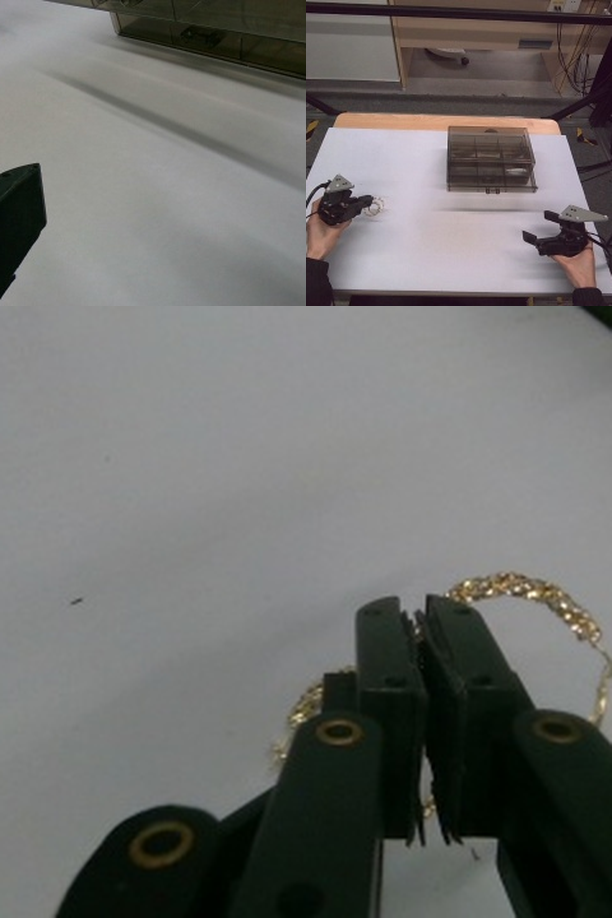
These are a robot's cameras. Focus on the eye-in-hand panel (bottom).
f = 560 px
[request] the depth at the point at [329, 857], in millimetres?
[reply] Looks like 53 mm.
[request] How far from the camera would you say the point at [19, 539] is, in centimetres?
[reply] That's 17.6 cm.
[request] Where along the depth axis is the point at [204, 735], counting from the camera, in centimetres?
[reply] Estimated at 14.5 cm.
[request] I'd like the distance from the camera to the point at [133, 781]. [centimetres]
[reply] It's 13.9 cm away.
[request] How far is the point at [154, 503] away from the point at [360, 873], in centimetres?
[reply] I'd say 15.5 cm.
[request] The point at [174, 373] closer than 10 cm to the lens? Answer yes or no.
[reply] No.
